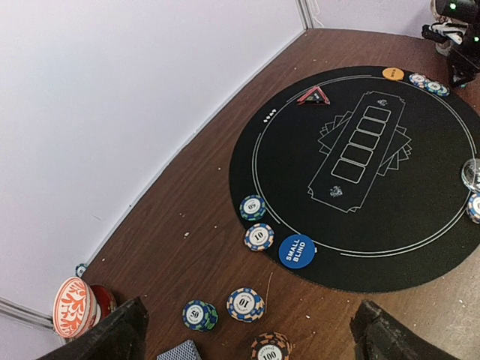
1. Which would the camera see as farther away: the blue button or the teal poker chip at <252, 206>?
The teal poker chip.
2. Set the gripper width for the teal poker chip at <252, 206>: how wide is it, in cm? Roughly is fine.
Roughly 4 cm.
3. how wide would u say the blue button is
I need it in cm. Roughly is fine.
Roughly 5 cm.
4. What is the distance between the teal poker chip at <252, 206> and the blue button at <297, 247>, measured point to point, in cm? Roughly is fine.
Roughly 10 cm.
